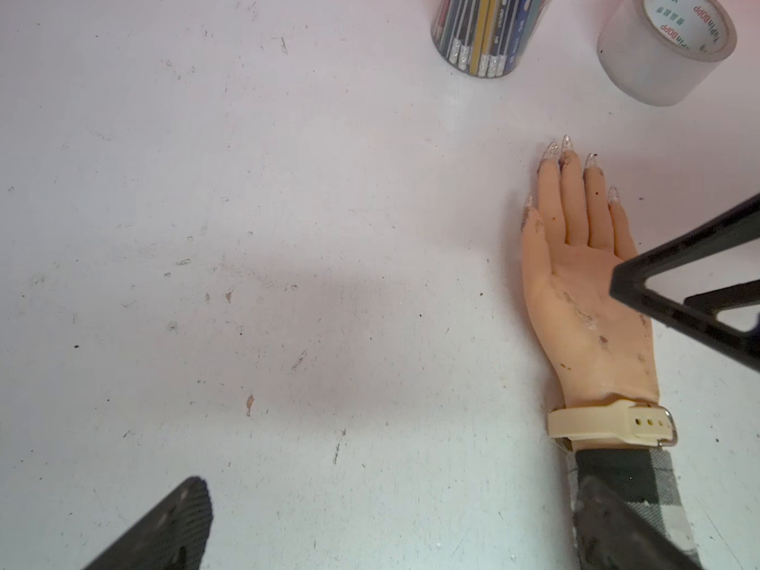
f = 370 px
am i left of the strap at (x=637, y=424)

Yes

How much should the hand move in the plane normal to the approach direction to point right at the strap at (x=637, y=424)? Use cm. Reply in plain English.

The in-plane displacement from the gripper axis to the strap at (x=637, y=424) amounts to 13 centimeters to the right and 6 centimeters down.

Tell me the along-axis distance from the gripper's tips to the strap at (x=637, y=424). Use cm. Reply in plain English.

Measured along the approach axis, the fingertips are short of the strap at (x=637, y=424) by 8 centimeters.

